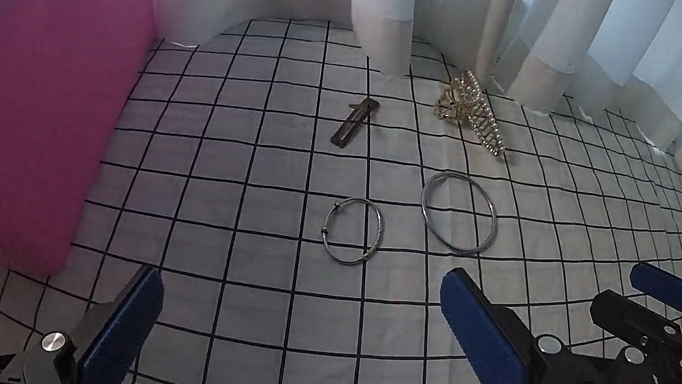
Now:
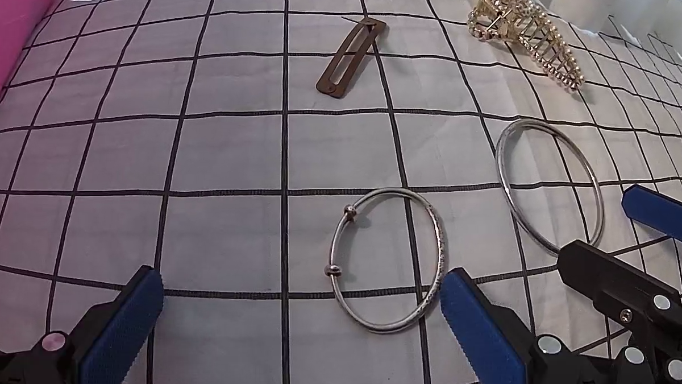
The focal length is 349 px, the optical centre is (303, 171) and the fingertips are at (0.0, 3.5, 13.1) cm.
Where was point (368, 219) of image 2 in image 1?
[345, 210]
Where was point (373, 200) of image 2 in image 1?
[349, 202]
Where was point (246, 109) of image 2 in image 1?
[290, 146]
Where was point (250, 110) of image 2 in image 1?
[293, 147]
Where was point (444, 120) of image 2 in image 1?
[398, 167]
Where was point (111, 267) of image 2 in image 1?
[212, 217]
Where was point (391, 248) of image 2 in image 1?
[355, 226]
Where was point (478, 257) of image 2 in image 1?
[400, 240]
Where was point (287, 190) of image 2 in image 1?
[308, 191]
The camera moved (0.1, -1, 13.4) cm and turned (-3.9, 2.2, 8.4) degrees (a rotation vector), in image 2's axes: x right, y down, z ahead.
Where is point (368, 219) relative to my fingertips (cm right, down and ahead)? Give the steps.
Same point in image 1: (345, 210)
Lens distortion: small
Without the rotation = (345, 210) rotated by (3.9, -2.2, -8.4) degrees = (335, 181)
Parallax in y = 181 - 219 = -38 px
Pixels from centre = 181 - 171 = 10 px
Depth = (focal length * move down - pixels from centre * move ahead) / parallax = (349 * (-1) - 10 * 13.4) / (-38) = (-349 - 134) / (-38) = -483 / (-38) = 12.7 cm
Right of the camera = (x - centre x) * depth / focal length = (368 - 303) * 12.7 / 349 = 2.4 cm
Down from the camera = (y - centre y) * depth / focal length = (219 - 171) * 12.7 / 349 = 1.7 cm
Offset = (right, down, depth) - fingertips = (2.4, 1.7, 12.7) - (0.0, 3.5, 13.1) = (2.4, -1.8, -0.4) cm
Is that point where the fingertips would close? maybe
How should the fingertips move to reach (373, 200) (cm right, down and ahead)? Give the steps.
Same point in image 1: (349, 202)
Lens distortion: small
Without the rotation = (349, 202) rotated by (3.9, -2.2, -8.4) degrees = (338, 172)
Parallax in x = 338 - 373 = -35 px
Pixels from centre = 338 - 303 = 35 px
Depth = (focal length * move right - pixels from centre * move ahead) / parallax = (349 * 0.1 - 35 * 13.4) / (-35) = (34.9 - 469) / (-35) = -434.1 / (-35) = 12.4 cm
Right of the camera = (x - centre x) * depth / focal length = (373 - 303) * 12.4 / 349 = 2.5 cm
Down from the camera = (y - centre y) * depth / focal length = (200 - 171) * 12.4 / 349 = 1.0 cm
Offset = (right, down, depth) - fingertips = (2.5, 1.0, 12.4) - (0.0, 3.5, 13.1) = (2.5, -2.5, -0.7) cm
Is that point where the fingertips would close? no
